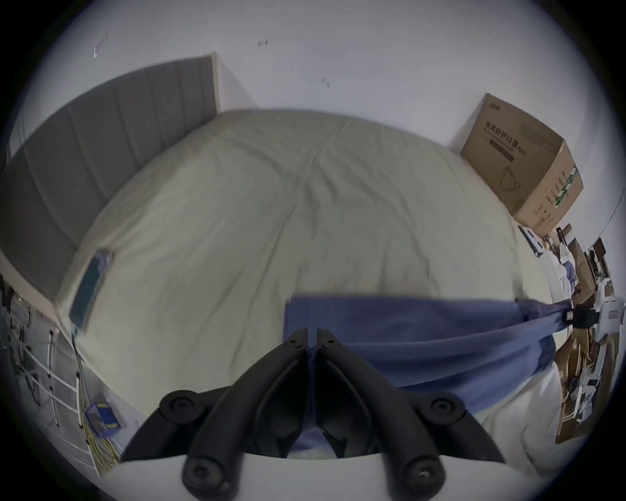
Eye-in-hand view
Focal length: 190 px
For point 228,139 and point 328,256, whose distance to the camera is larger?
Point 228,139.
which is deeper point 186,276 or point 309,120
Point 309,120.
How much further from the lens than point 256,325 is point 215,175 (cm)?
Roughly 15.9cm.
